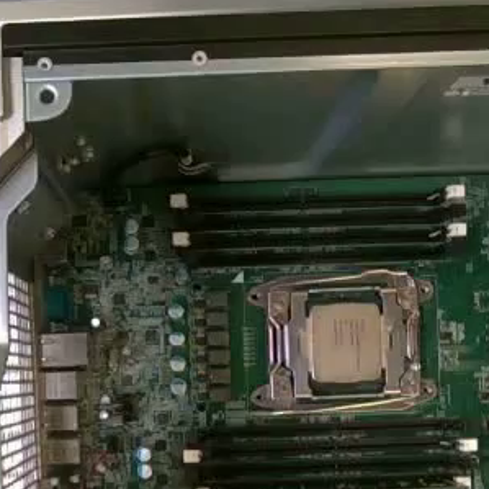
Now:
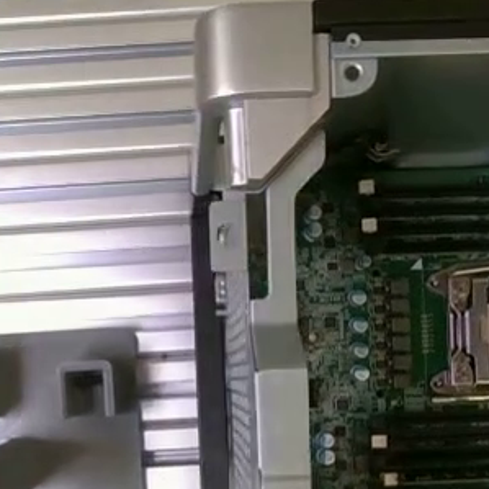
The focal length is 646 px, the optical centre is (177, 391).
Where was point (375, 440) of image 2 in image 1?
[187, 455]
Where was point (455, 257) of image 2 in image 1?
[277, 270]
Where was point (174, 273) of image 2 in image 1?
hidden
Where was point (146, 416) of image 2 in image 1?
out of view
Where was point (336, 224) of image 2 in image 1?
[155, 238]
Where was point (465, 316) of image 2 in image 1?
[284, 330]
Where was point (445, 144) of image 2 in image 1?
[253, 158]
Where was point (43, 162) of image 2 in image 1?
out of view
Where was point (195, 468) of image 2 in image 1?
hidden
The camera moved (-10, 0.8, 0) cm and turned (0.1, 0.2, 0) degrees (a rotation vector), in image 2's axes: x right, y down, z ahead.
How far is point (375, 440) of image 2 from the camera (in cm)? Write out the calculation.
Same point in image 1: (187, 455)
Lens distortion: small
Without the rotation = (187, 455) rotated by (-0.1, -0.2, 0) degrees = (185, 456)
Disparity in x = 185 − 375 = -190 px
Pixels from centre = 185 − 177 = 8 px
Depth = (focal length × move right − pixels from centre × move ahead) ÷ disparity = (646 × (-10) − 8 × 0) ÷ (-190) = (-6460 − 0) ÷ (-190) = -6460 ÷ (-190) = 34.0 cm
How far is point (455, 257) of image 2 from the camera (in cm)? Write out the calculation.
Same point in image 1: (277, 270)
Lens distortion: small
Without the rotation = (277, 270) rotated by (-0.1, -0.2, 0) degrees = (275, 271)
Disparity in x = 275 − 455 = -180 px
Pixels from centre = 275 − 177 = 98 px
Depth = (focal length × move right − pixels from centre × move ahead) ÷ disparity = (646 × (-10) − 98 × 0) ÷ (-180) = (-6460 − 0) ÷ (-180) = -6460 ÷ (-180) = 35.9 cm
